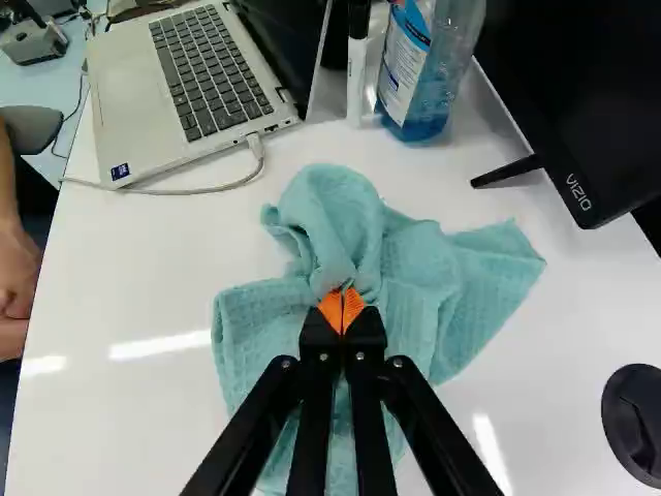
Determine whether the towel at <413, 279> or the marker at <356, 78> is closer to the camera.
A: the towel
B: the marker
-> A
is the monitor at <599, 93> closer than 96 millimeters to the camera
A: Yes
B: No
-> B
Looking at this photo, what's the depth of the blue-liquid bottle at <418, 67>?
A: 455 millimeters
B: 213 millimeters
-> B
